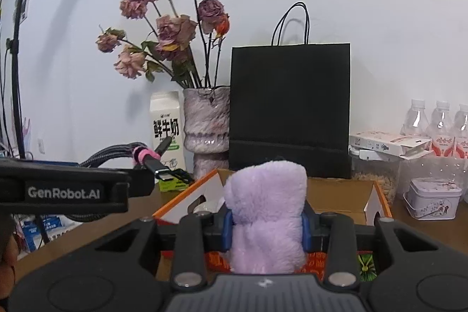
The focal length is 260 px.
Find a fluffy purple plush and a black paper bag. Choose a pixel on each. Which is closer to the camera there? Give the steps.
Fluffy purple plush: pixel (264, 197), depth ≈ 11.1 cm
Black paper bag: pixel (290, 93), depth ≈ 51.0 cm
Comparison: 11.1 < 51.0
Closer to the camera: fluffy purple plush
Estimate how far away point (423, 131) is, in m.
0.509
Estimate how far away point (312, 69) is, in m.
0.482
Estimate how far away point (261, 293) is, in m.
0.052
